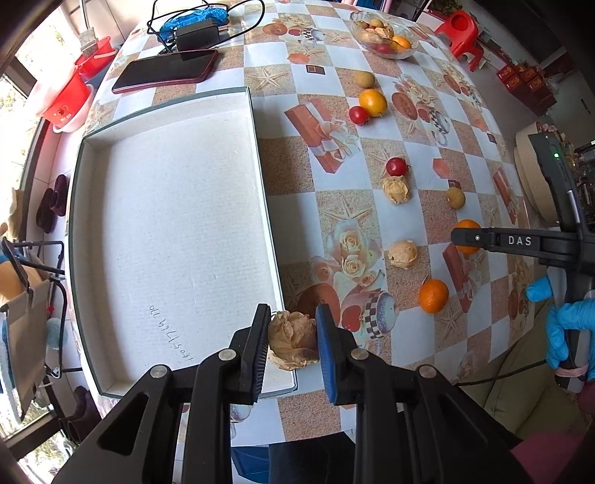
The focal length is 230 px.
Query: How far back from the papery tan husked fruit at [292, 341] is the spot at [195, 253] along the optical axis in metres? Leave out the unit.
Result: 0.084
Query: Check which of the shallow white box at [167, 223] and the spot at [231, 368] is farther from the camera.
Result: shallow white box at [167, 223]
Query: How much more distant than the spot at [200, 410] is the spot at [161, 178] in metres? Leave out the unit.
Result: 0.141
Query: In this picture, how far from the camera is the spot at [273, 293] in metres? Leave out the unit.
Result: 0.195
